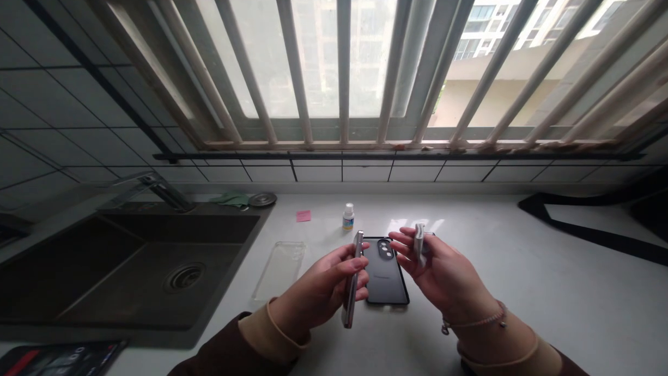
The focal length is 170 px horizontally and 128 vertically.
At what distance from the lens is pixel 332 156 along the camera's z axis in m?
0.499

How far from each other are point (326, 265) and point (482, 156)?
1.814ft

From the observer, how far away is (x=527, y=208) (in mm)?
494

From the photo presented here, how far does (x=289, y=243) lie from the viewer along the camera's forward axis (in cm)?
42.4

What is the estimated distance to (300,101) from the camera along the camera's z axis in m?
0.410

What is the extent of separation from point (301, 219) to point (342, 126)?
0.354m

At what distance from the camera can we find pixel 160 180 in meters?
0.465

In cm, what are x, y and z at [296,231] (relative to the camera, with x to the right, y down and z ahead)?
(-9.6, 15.3, 45.8)

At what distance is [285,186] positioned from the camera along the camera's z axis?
2.071 feet

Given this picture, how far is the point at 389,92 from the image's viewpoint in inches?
15.12

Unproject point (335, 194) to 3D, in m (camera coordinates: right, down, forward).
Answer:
(0.005, 0.028, 0.589)

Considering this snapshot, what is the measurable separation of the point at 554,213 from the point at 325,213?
0.611 meters

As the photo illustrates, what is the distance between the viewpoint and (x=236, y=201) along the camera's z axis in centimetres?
55.7

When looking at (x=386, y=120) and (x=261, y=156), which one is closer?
(x=386, y=120)

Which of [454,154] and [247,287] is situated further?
[454,154]

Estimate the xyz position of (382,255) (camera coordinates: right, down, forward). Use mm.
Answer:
(109, 201, 386)

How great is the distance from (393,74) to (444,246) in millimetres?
441

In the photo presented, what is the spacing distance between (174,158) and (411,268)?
2.317 feet

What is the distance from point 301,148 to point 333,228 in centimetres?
30.5

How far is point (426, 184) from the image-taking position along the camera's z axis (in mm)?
558
